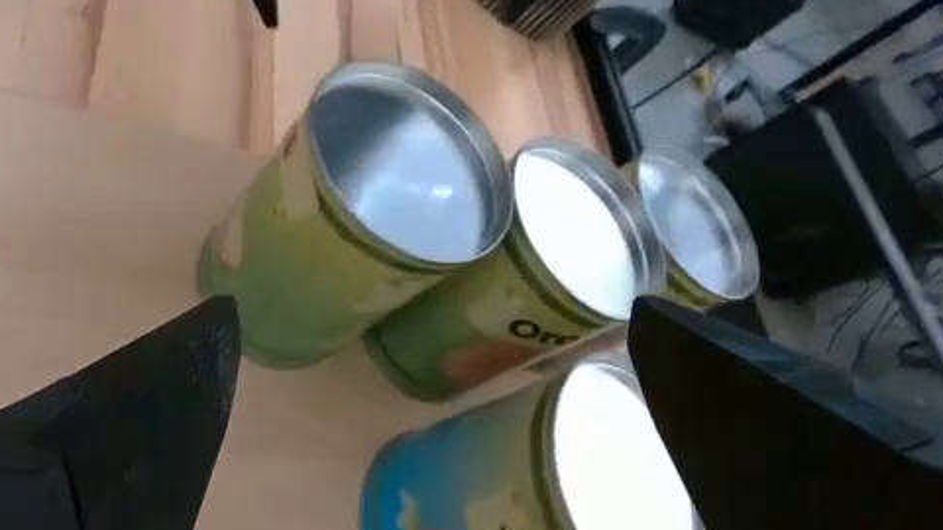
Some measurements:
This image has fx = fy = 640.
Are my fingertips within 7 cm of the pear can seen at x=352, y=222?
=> Yes.
